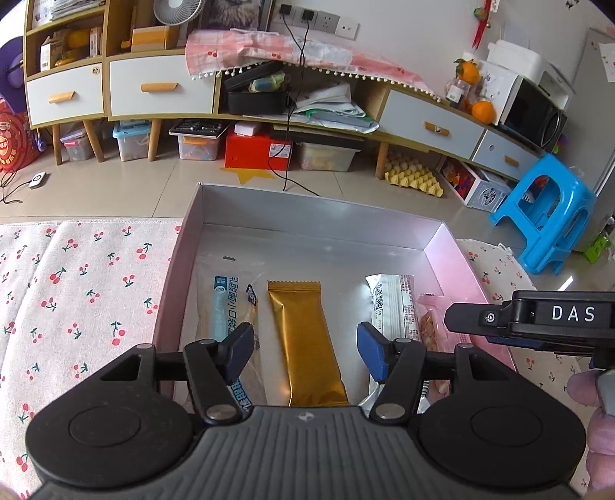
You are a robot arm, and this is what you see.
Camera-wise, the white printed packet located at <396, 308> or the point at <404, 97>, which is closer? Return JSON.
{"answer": "white printed packet located at <396, 308>"}
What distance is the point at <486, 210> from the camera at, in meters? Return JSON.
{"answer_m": 1.164}
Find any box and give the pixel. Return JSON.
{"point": [308, 215]}
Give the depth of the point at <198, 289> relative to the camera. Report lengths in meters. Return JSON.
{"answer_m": 0.177}
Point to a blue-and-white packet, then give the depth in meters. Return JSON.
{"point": [227, 304], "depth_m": 0.172}
